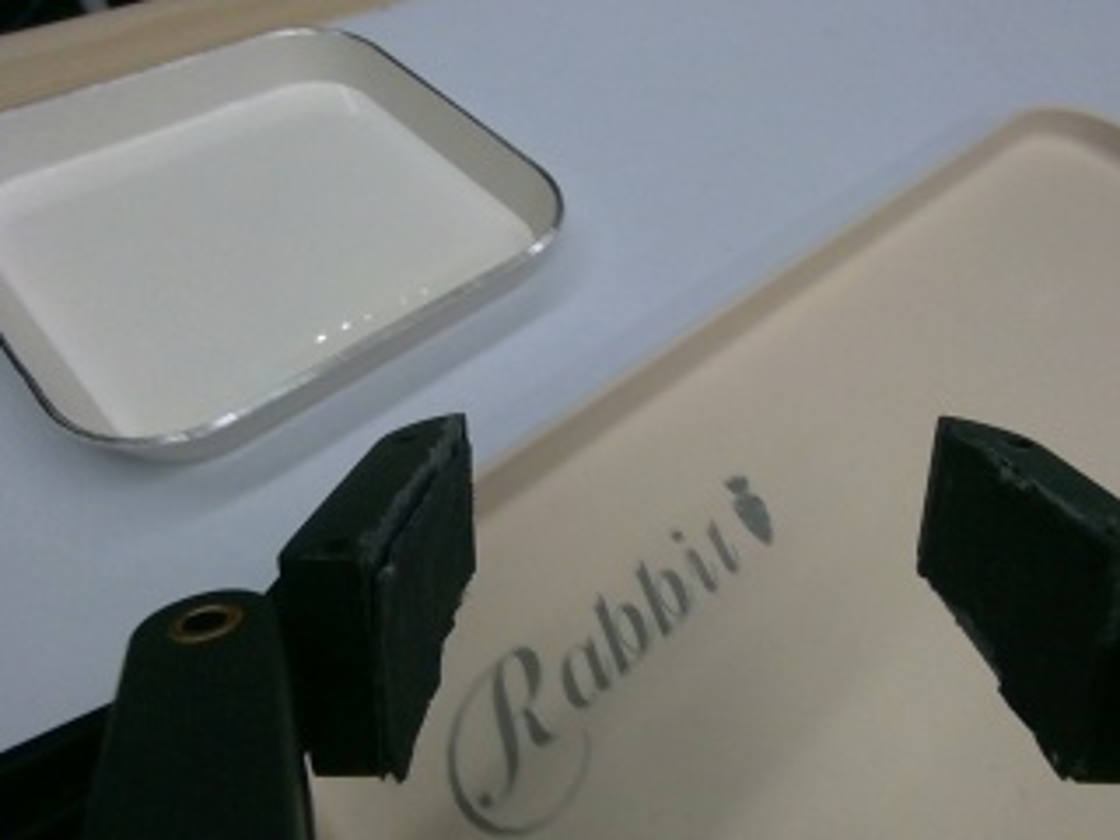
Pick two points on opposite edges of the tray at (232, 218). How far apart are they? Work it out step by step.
Actual size ~ 15.8 cm
Edge pixels: (1, 340), (432, 91)
Apparent size = sqrt((432 - 1)**2 + (340 - 91)**2) = 498 px
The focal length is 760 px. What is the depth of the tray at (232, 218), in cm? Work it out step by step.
Distance from the camera = focal length * actual size / apparent size = 760 * 15.8 / 498 = 24.1 cm
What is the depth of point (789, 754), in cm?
16.9
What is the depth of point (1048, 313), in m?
0.26
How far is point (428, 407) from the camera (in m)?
0.22
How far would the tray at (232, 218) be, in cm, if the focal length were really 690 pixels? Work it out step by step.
Distance from the camera = focal length * actual size / apparent size = 690 * 15.8 / 498 = 21.9 cm
